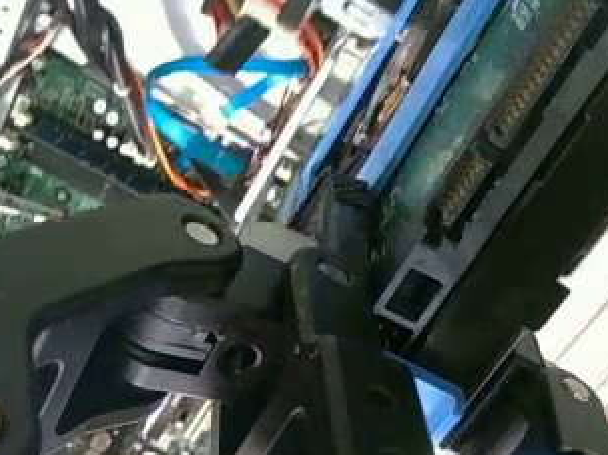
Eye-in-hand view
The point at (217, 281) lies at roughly 0.108 m from the camera.
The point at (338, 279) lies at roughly 0.115 m from the camera.
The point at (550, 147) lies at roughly 0.114 m from the camera.
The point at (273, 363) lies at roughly 0.112 m from the camera.
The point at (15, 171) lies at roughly 0.524 m from the camera.
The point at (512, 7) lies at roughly 0.128 m from the camera.
